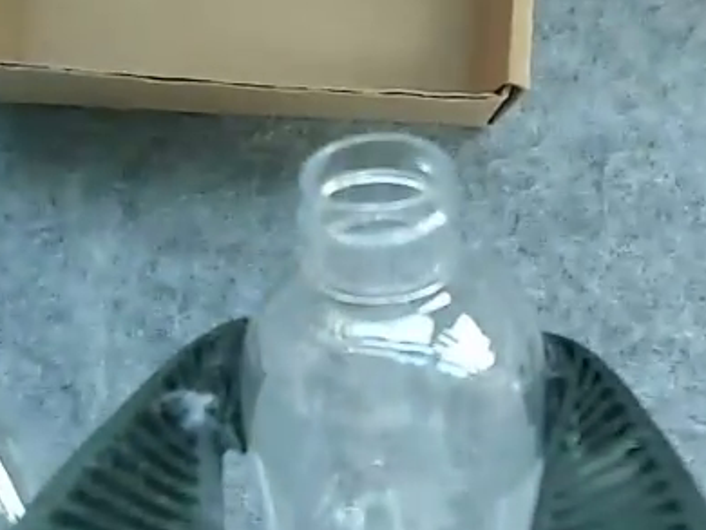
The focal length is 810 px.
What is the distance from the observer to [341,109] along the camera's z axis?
0.229 m

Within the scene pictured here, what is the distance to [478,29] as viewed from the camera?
0.796 ft

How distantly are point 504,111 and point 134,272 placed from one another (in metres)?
0.117

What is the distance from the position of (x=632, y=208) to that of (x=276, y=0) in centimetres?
12.7

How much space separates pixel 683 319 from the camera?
241mm

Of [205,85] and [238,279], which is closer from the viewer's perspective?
[205,85]

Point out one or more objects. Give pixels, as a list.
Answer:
- open bottle (386, 389)

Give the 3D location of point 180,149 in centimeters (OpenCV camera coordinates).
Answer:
(-5.2, -3.5, 24.5)

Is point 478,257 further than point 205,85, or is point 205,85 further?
point 478,257

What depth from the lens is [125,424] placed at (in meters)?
0.101

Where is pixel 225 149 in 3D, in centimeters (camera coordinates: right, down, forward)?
(-3.8, -3.5, 24.5)

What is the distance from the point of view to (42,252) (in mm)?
244

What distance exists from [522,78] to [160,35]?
11.3cm

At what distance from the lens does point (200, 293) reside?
0.242 m

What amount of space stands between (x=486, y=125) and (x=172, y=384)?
0.160 metres

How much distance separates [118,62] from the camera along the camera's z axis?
246 millimetres

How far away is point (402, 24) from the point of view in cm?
24.7

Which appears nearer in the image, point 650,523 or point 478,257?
point 650,523
